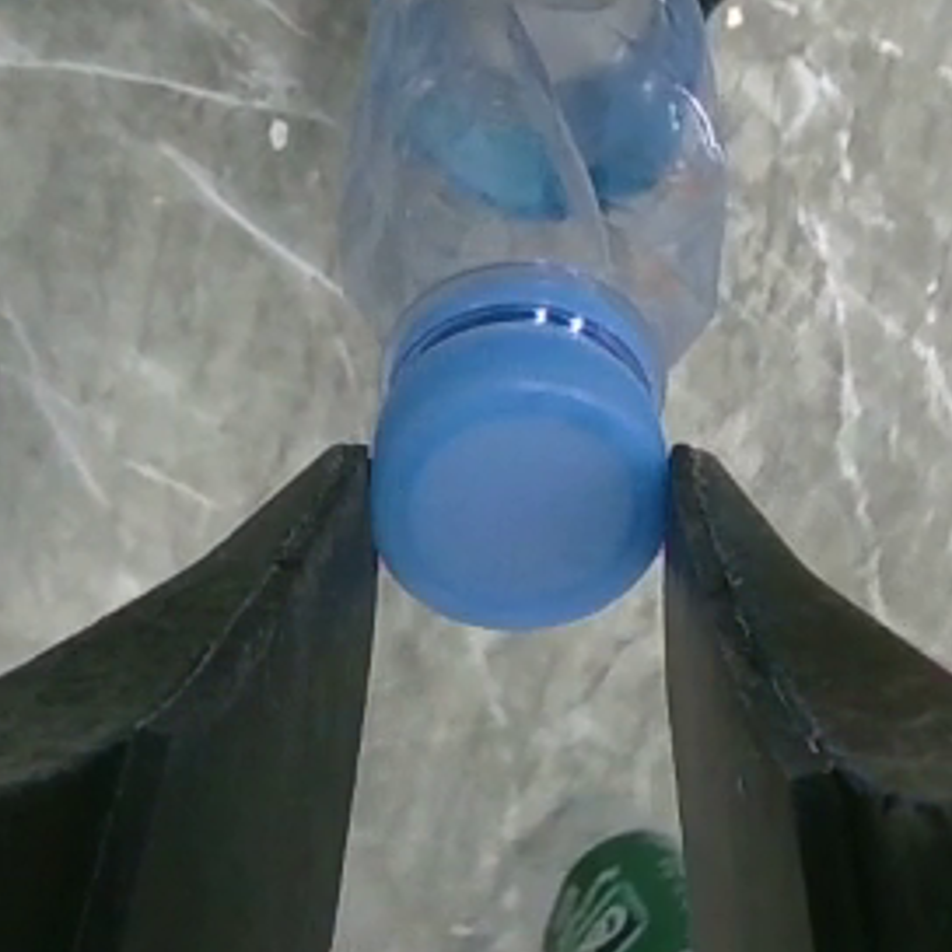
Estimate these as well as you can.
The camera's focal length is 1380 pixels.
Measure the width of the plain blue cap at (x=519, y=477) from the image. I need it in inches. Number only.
1.2
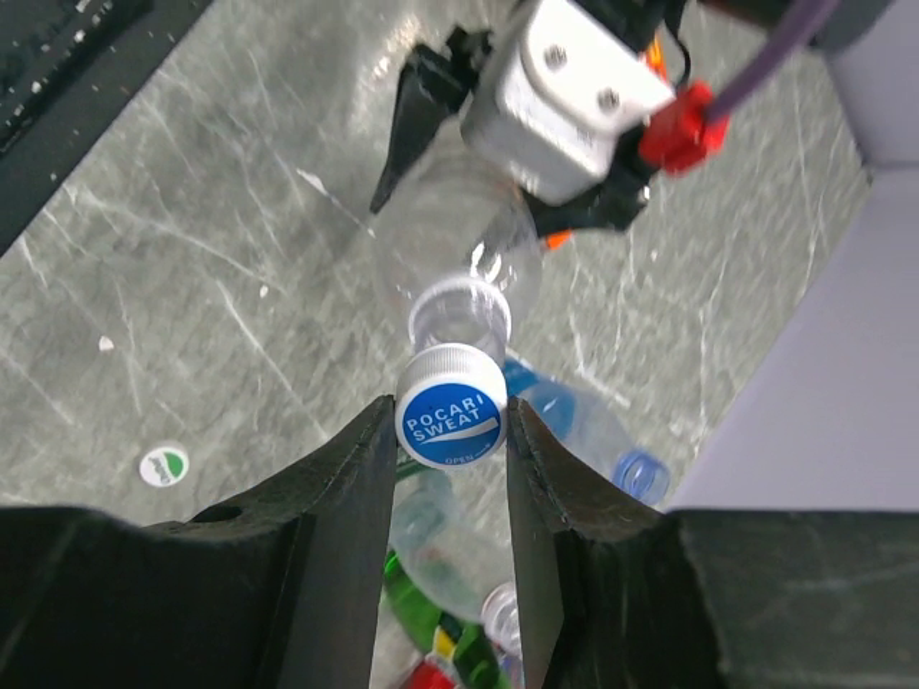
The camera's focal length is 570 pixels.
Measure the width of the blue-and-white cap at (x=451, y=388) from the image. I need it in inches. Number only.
1.1
